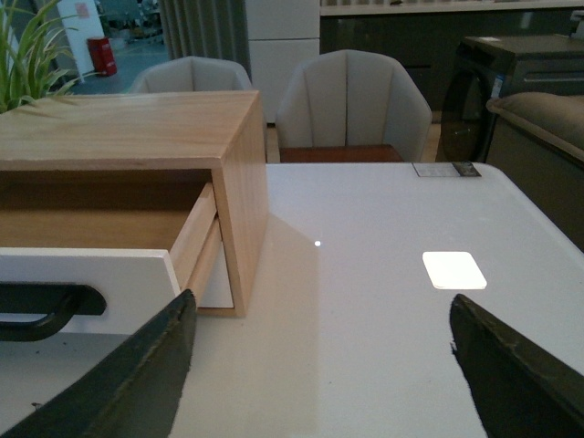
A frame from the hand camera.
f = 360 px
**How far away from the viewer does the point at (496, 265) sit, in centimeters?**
I'd estimate 54.6 cm.

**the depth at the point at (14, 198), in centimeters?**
Maybe 45.6 cm.

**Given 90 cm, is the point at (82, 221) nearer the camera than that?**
Yes.

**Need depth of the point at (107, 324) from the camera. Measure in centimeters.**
It's roughly 26.5 cm from the lens.

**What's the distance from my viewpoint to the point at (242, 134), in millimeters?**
It's about 419 mm away.

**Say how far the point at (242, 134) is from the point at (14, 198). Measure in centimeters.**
They're about 30.6 cm apart.

